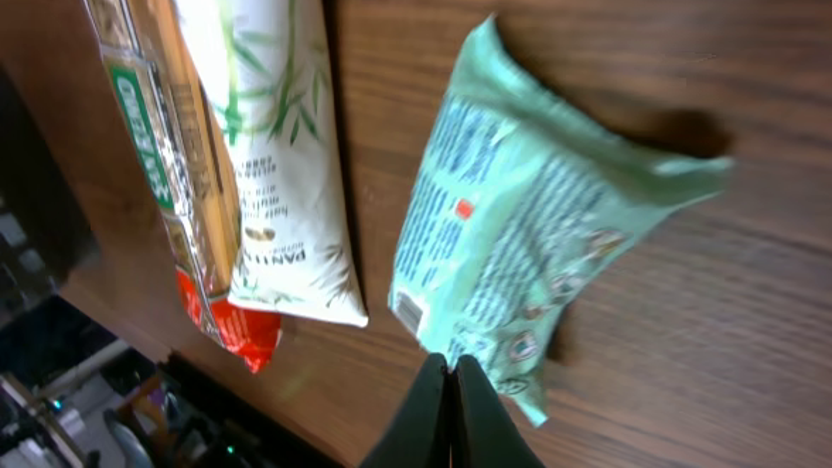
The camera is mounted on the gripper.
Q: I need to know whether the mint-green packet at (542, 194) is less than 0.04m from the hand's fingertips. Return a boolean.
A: false
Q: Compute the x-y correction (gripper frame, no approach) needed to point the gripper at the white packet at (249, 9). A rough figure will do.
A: 6cm to the left and 7cm up
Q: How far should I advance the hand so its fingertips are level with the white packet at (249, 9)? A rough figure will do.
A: 8cm
